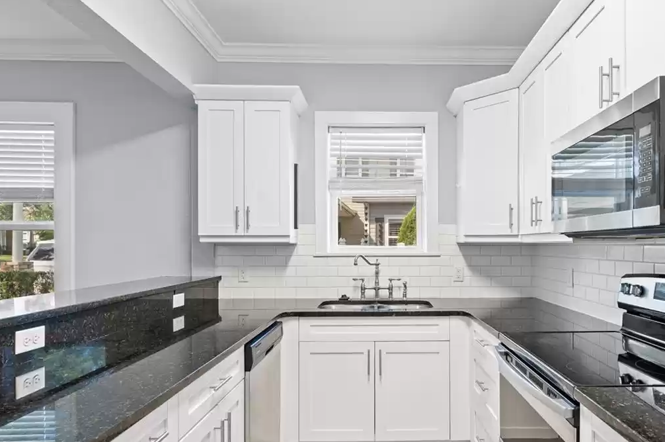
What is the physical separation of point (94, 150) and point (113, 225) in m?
0.53

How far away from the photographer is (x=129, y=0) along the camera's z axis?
2.72 m

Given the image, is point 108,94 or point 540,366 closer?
point 540,366

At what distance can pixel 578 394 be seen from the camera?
1373mm

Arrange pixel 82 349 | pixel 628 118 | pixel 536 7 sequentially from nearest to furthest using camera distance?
pixel 628 118 < pixel 82 349 < pixel 536 7

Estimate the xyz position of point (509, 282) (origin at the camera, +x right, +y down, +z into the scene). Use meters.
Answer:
(1.27, 0.44, 3.71)

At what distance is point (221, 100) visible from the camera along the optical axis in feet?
11.6

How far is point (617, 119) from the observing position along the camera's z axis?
5.38 ft

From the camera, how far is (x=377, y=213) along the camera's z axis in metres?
3.95

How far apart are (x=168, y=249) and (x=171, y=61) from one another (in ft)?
4.32

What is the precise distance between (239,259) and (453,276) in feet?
4.97

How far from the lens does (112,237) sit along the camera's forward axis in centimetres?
392

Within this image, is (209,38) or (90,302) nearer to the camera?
(90,302)

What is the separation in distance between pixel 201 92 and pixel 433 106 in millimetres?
1565

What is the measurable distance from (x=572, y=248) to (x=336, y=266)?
160 cm

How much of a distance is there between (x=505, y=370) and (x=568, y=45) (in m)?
1.41

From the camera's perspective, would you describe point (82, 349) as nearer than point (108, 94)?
Yes

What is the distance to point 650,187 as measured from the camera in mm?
1429

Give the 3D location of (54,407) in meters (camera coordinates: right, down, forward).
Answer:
(-0.69, 0.47, 1.41)

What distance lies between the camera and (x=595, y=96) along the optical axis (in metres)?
1.98

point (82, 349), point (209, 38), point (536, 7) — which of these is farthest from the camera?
point (209, 38)

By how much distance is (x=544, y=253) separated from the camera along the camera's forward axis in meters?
3.52

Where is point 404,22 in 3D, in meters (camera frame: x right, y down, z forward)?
(0.46, -1.23, 3.37)
